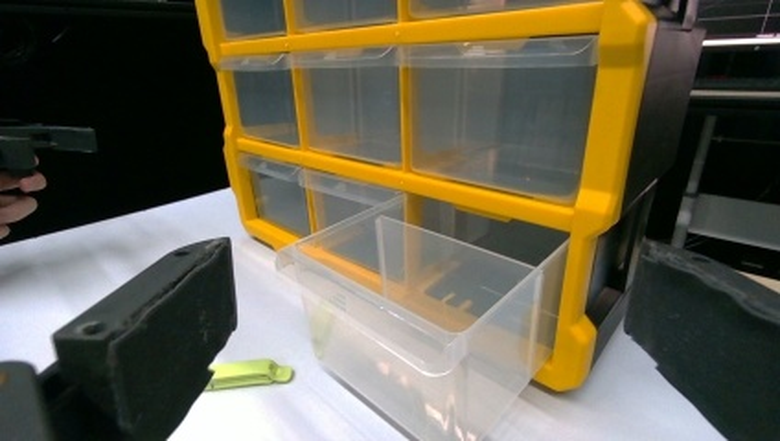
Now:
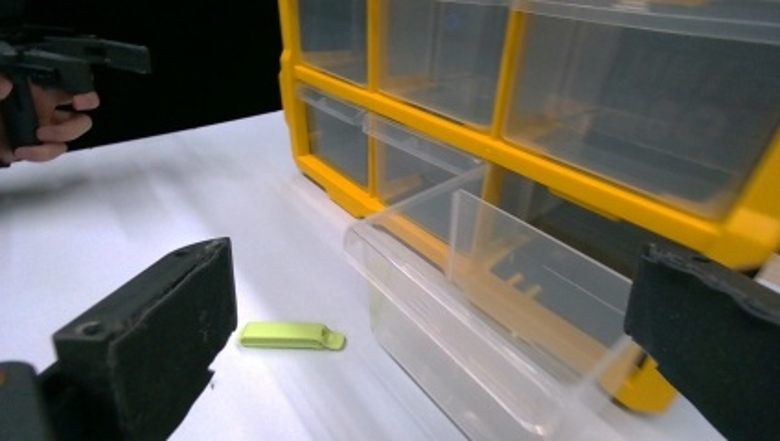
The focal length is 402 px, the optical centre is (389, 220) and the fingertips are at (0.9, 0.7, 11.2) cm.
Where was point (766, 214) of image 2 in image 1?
[597, 190]
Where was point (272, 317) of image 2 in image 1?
[225, 361]
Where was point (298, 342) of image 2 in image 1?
[249, 379]
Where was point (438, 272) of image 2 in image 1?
[373, 292]
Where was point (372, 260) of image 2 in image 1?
[303, 276]
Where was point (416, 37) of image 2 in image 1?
[338, 101]
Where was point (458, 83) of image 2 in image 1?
[385, 139]
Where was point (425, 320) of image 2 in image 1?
[356, 319]
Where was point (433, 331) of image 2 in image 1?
[365, 327]
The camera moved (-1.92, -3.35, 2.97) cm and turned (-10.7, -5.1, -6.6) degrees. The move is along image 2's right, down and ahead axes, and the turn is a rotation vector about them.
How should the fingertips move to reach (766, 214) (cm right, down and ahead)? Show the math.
Same point in image 1: (597, 190)
Lens distortion: small
Corrected for the turn = (597, 190) rotated by (10.7, 5.1, 6.6) degrees = (658, 138)
Shift in x = 658 - 766 = -108 px
Pixels from centre = 658 - 389 = 269 px
Depth = (focal length * move right - pixels from centre * move ahead) / shift = (402 * (-1.92) - 269 * 2.97) / (-108) = (-771.84 - 798.93) / (-108) = -1570.77 / (-108) = 14.5 cm
Right of the camera = (x - centre x) * depth / focal length = (766 - 389) * 14.5 / 402 = 13.6 cm
Down from the camera = (y - centre y) * depth / focal length = (214 - 220) * 14.5 / 402 = -0.2 cm
Offset = (right, down, depth) - fingertips = (13.6, -0.2, 14.5) - (0.9, 0.7, 11.2) = (12.7, -0.9, 3.3) cm
Is that point where the fingertips would close? no
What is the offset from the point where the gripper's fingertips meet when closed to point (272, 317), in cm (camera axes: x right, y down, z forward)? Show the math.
Same point in image 1: (225, 361)
Lens distortion: small
Corrected for the turn = (225, 361) rotated by (10.7, 5.1, 6.6) degrees = (261, 262)
Shift in y = 262 - 317 = -55 px
Pixels from centre = 262 - 220 = 42 px
Depth = (focal length * move down - pixels from centre * move ahead) / shift = (402 * (-3.35) - 42 * 2.97) / (-55) = (-1346.7 - 124.74) / (-55) = -1471.44 / (-55) = 26.8 cm
Right of the camera = (x - centre x) * depth / focal length = (272 - 389) * 26.8 / 402 = -7.8 cm
Down from the camera = (y - centre y) * depth / focal length = (317 - 220) * 26.8 / 402 = 6.5 cm
Offset = (right, down, depth) - fingertips = (-7.8, 6.5, 26.8) - (0.9, 0.7, 11.2) = (-8.7, 5.8, 15.6) cm
Is that point where the fingertips would close? no
